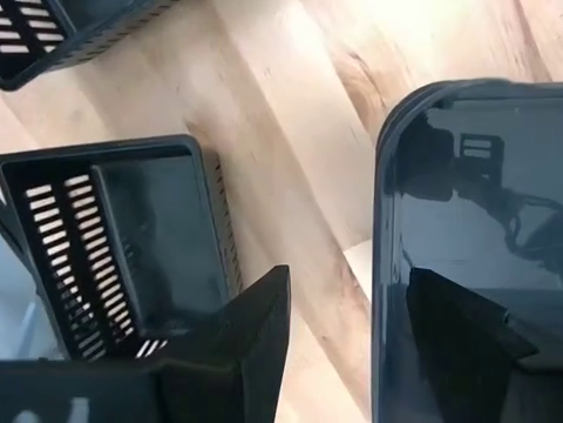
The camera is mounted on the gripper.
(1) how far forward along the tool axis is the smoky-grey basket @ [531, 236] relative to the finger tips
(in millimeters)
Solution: Approximately 92 millimeters.
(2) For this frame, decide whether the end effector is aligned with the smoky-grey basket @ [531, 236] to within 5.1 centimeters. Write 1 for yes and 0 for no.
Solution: 0
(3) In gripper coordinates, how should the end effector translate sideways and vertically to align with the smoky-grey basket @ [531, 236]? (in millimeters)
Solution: 106 millimeters to the right, 28 millimeters down.
